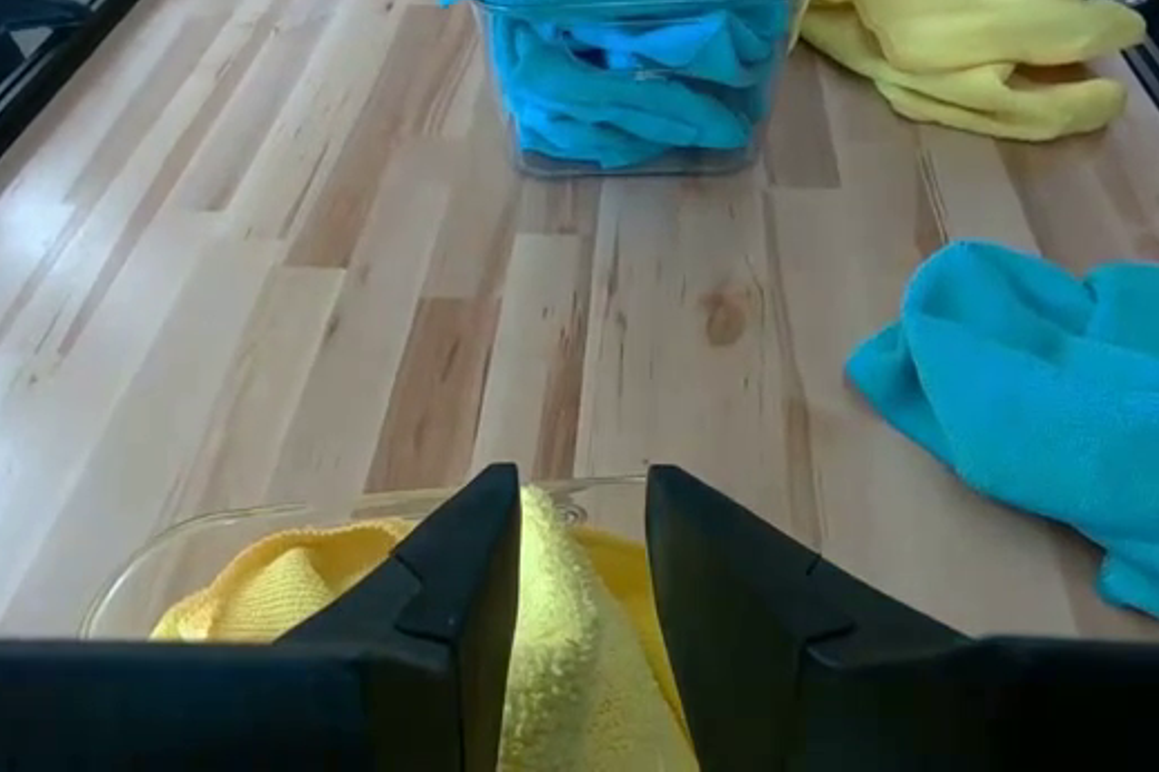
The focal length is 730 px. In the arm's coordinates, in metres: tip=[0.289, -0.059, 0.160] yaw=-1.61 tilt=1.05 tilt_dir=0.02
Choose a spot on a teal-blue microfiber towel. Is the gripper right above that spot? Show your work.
Teal-blue microfiber towel: at (1048, 373)
Spot straight below the gripper: (603, 763)
Error right in the picture: about 0.169 m
Error up in the picture: about 0.113 m
Picture right, in the arm's axes = (cos(yaw), sin(yaw)) = (cos(-1.61), sin(-1.61)) = (-0.039, -0.999)
Picture up, in the arm's axes = (-sin(yaw), cos(yaw)) = (0.999, -0.039)
Move = error right * picture right + error up * picture up = 0.169 * (-0.039, -0.999) + 0.113 * (0.999, -0.039) = (0.106, -0.173) m
Goal = tip + move = (0.289, -0.059) + (0.106, -0.173) = (0.395, -0.232) m
Length of the move = sqrt(0.106^2 + (-0.173)^2) = 0.203 m
Lined up (within 0.02 m)? 0.203 >= 0.02, so no
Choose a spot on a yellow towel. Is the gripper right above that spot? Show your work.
Yellow towel: at (954, 34)
Spot straight below the gripper: (603, 763)
Error right in the picture: about 0.228 m
Error up in the picture: about 0.364 m
Picture right, in the arm's axes = (cos(yaw), sin(yaw)) = (cos(-1.61), sin(-1.61)) = (-0.039, -0.999)
Picture up, in the arm's axes = (-sin(yaw), cos(yaw)) = (0.999, -0.039)
Move = error right * picture right + error up * picture up = 0.228 * (-0.039, -0.999) + 0.364 * (0.999, -0.039) = (0.355, -0.242) m
Goal = tip + move = (0.289, -0.059) + (0.355, -0.242) = (0.644, -0.301) m
Length of the move = sqrt(0.355^2 + (-0.242)^2) = 0.430 m
Lined up (within 0.02 m)? 0.430 >= 0.02, so no
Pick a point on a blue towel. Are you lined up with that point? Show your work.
Blue towel: at (637, 83)
Spot straight below the gripper: (603, 763)
Error right in the picture: about 0.038 m
Error up in the picture: about 0.302 m
Picture right, in the arm's axes = (cos(yaw), sin(yaw)) = (cos(-1.61), sin(-1.61)) = (-0.039, -0.999)
Picture up, in the arm's axes = (-sin(yaw), cos(yaw)) = (0.999, -0.039)
Move = error right * picture right + error up * picture up = 0.038 * (-0.039, -0.999) + 0.302 * (0.999, -0.039) = (0.300, -0.050) m
Goal = tip + move = (0.289, -0.059) + (0.300, -0.050) = (0.589, -0.109) m
Length of the move = sqrt(0.300^2 + (-0.050)^2) = 0.304 m
Lined up (within 0.02 m)? 0.304 >= 0.02, so no
